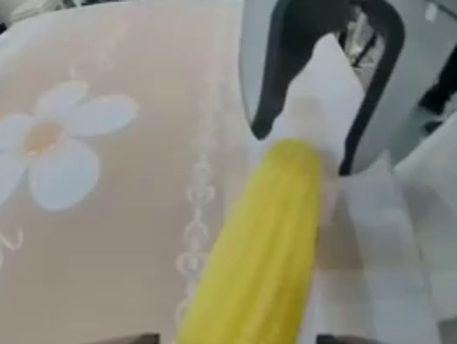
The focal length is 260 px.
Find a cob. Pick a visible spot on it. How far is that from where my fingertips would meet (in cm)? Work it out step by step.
Where the fingertips would meet: at (257, 331), depth ≈ 11.0 cm
Cob: at (234, 343), depth ≈ 9.1 cm
Ahead = object depth − fingertip depth = 9.1 − 11.0 = -1.9 cm
Right of the fingertips ≈ -1.0 cm
Down from the fingertips ≈ -0.4 cm
Straight-line distance = √(ahead² + right² + down²) = √((-1.9)² + (-1.0)² + (-0.4)²) = 2.2 cm
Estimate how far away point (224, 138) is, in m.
0.206
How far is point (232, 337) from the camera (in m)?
0.092
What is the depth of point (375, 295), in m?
0.144
